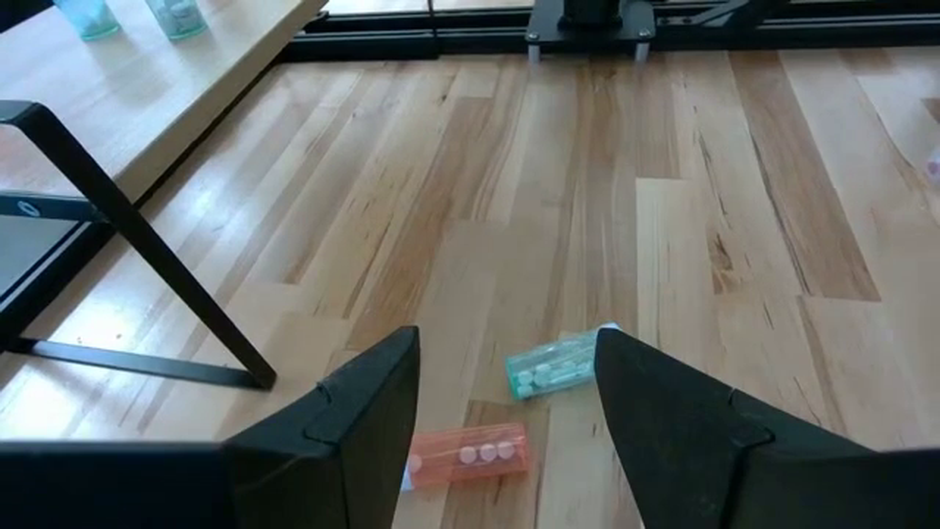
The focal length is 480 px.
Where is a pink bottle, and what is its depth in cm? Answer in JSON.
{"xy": [485, 450], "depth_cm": 22.7}
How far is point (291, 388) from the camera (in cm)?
27.0
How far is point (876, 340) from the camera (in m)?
0.248
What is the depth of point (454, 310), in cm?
29.3
